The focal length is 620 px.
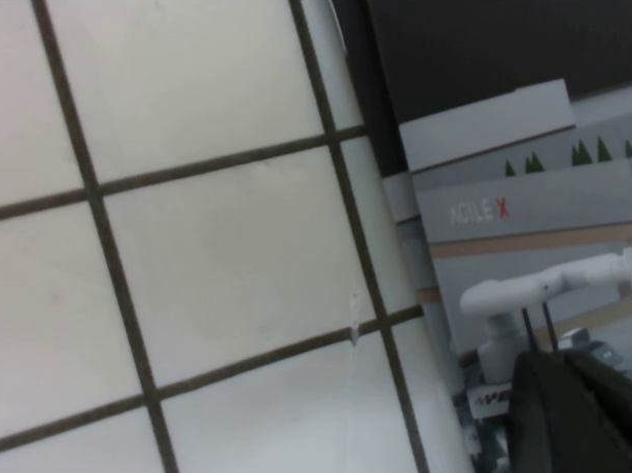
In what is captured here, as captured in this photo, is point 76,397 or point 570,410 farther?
point 76,397

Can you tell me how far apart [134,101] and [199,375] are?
71mm

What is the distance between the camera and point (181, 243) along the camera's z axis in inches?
6.23

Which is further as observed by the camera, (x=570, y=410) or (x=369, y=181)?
(x=369, y=181)

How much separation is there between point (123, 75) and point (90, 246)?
43 mm

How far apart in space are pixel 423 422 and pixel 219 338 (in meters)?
0.062

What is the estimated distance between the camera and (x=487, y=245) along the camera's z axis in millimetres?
168

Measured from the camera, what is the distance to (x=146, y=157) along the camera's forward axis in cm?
15.7

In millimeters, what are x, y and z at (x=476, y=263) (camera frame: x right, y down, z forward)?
(43, 7, 167)

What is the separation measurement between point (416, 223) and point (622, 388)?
0.084 meters

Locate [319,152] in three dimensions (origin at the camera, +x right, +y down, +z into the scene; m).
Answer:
(0.001, -0.023, 0.169)

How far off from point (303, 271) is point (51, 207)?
6.4cm

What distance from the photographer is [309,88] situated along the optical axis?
169mm

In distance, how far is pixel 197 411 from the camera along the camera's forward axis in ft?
0.516

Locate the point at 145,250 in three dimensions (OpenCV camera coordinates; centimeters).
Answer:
(-4.3, 0.3, 15.6)

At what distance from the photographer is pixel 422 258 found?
0.173 metres

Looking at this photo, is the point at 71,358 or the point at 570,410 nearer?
the point at 570,410

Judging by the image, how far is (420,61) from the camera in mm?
172

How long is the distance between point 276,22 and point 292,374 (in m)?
0.094

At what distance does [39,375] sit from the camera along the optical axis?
0.147 m

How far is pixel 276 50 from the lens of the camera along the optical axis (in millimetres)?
167
